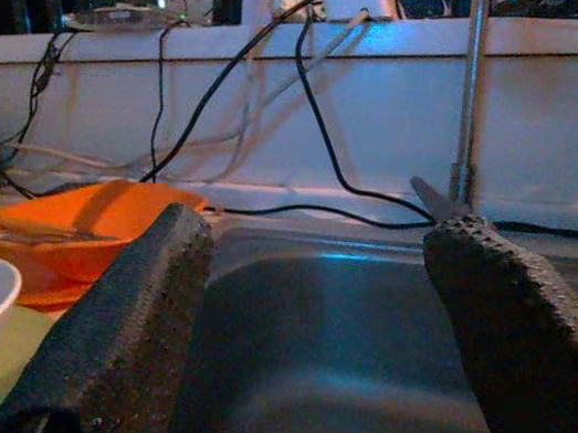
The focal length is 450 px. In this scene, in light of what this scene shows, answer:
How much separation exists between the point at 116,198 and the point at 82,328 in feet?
1.522

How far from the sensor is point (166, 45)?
52.8cm

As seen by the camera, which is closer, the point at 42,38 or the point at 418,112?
the point at 418,112

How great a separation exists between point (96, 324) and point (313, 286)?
42.1 centimetres

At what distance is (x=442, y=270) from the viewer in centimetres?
9.6

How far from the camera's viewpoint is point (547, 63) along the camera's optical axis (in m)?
0.429

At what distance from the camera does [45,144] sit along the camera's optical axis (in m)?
0.646

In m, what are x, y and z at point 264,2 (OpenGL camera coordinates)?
(-0.030, 0.265, -0.536)

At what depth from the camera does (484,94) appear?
454 millimetres

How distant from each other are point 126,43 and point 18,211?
0.802 ft

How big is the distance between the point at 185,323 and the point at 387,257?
1.292 ft

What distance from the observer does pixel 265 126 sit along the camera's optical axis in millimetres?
533

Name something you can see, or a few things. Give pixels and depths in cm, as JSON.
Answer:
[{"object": "sink basin", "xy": [325, 334], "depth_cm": 48.8}]

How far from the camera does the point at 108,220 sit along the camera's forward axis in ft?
1.584

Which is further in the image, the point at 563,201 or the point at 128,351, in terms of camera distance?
the point at 563,201

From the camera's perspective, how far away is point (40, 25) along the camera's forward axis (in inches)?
26.03

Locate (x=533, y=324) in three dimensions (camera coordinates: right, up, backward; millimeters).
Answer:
(37, -16, -68)

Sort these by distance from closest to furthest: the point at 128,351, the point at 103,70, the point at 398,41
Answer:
1. the point at 128,351
2. the point at 398,41
3. the point at 103,70
